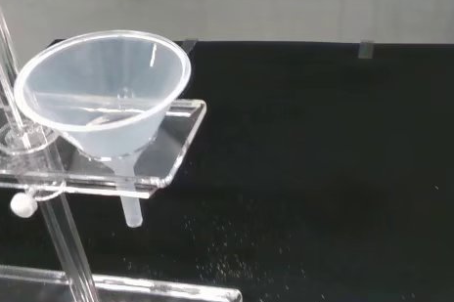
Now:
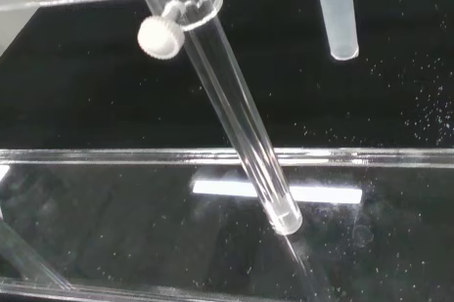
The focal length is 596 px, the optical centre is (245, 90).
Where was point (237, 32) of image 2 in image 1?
hidden
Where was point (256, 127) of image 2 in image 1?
[83, 264]
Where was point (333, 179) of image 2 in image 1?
[136, 301]
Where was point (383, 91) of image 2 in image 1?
[188, 242]
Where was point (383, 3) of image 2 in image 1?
[206, 176]
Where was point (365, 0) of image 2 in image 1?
[196, 172]
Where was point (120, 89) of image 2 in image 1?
[1, 216]
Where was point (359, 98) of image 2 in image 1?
[172, 245]
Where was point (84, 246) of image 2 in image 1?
out of view
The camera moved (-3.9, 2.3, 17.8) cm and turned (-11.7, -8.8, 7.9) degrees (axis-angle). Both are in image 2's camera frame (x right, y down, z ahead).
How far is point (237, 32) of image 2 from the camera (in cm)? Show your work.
Same point in image 1: hidden, so can't triangulate
Estimated depth ≈ 44.6 cm
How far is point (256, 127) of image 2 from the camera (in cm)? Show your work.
Same point in image 1: (83, 264)
Lens distortion: small
With the camera's turn undone = (83, 264) rotated by (11.7, 8.8, -7.9) degrees = (198, 148)
Parallax in x = 198 − 256 = -58 px
Pixels from centre = 198 − 245 = -47 px
Depth = (focal length × move right − pixels from centre × move ahead) ÷ parallax = (596 × (-3.9) − (-47) × 17.8) ÷ (-58) = (-2324.4 − (-836.6)) ÷ (-58) = -1487.8 ÷ (-58) = 25.7 cm
